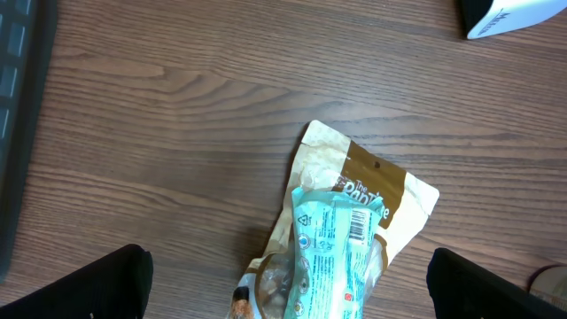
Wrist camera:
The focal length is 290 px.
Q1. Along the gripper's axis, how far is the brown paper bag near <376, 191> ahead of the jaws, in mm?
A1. 156 mm

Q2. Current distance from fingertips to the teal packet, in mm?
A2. 155 mm

